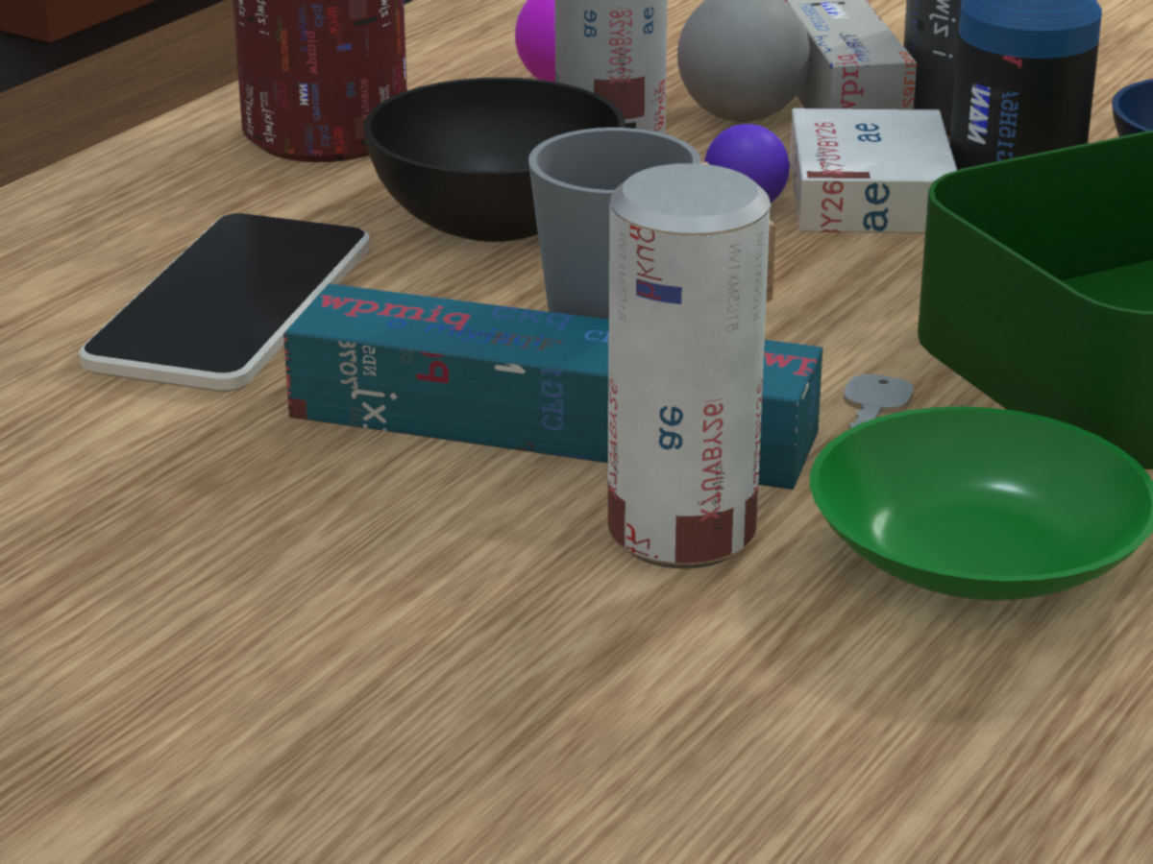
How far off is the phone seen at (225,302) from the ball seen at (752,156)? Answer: 25.2 centimeters
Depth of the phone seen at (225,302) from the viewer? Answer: 100.0 centimeters
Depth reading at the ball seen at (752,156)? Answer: 108.0 centimeters
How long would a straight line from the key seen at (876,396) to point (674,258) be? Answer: 19.4 centimeters
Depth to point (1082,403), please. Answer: 88.9 centimeters
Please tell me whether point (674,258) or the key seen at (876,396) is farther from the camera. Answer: The key seen at (876,396)
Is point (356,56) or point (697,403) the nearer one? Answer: Point (697,403)
